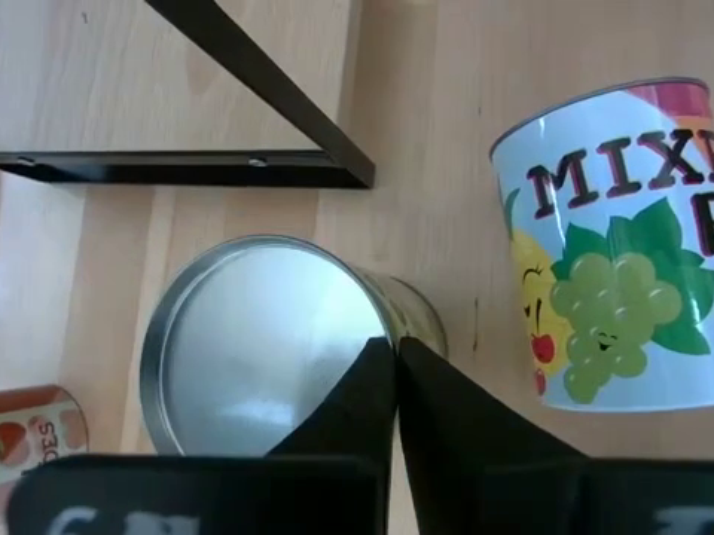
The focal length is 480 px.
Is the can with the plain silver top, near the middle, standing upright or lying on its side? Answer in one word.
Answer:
Upright
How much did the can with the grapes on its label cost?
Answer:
The photo doesn't show a price, so I can't tell what it cost.
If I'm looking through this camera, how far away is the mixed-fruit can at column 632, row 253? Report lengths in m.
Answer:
0.125 metres
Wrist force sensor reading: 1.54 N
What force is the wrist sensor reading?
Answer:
1.54 N
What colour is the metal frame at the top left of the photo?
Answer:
The metal frame is black.
